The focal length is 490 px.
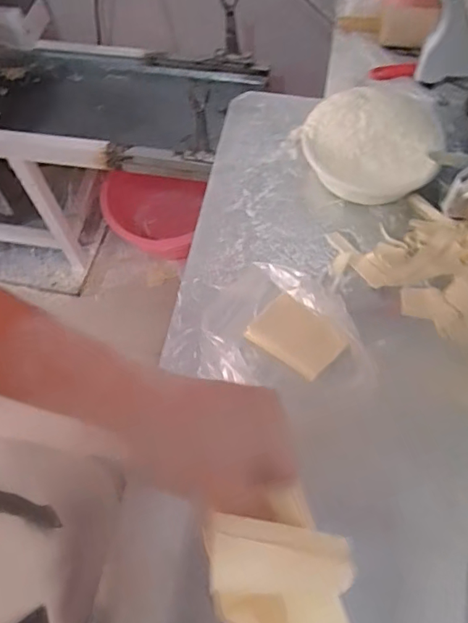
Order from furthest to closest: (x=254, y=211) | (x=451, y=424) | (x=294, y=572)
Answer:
(x=254, y=211), (x=451, y=424), (x=294, y=572)

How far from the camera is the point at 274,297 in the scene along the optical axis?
2.055ft

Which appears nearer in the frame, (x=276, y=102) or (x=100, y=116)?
(x=276, y=102)

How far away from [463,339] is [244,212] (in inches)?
13.57

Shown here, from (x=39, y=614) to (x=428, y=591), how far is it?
1.291 feet

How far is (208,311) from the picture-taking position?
0.57m

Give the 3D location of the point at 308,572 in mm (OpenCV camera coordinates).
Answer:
(45, 159, 297)

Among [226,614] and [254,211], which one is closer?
[226,614]

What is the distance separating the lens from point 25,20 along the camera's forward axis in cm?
125.4

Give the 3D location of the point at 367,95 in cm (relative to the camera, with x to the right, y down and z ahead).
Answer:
(19.4, -31.3, 70.7)

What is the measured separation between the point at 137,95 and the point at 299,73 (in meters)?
0.54

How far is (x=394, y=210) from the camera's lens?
2.313ft

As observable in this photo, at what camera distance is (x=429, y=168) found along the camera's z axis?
65.1 centimetres

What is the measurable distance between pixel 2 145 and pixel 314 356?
0.96 metres

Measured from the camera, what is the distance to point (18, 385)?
305mm

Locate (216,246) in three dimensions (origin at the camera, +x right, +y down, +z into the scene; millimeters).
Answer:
(-25, -92, 690)

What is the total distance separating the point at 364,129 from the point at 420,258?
0.643ft

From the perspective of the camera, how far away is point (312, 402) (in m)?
0.58

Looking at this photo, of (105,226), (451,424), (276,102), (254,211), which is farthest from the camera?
(105,226)

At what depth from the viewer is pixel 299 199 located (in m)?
0.72

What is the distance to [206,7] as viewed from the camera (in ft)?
4.71

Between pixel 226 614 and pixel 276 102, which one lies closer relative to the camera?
pixel 226 614

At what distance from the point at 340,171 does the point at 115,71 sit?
874 millimetres
